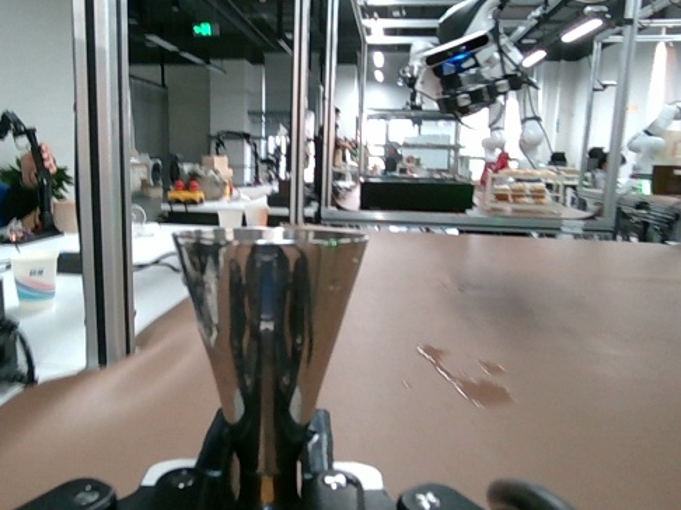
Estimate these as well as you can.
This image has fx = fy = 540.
> What's the camera depth reading for the surface at (230, 324) (cm)?
Approx. 10.3 cm
> From the camera, how far is the surface at (247, 383) (cm)?
Approx. 10.7 cm
> Locate any cup with one point. If something is missing from the image, reply "null".
(269, 318)
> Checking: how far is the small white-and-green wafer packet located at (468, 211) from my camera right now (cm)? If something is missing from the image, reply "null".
null
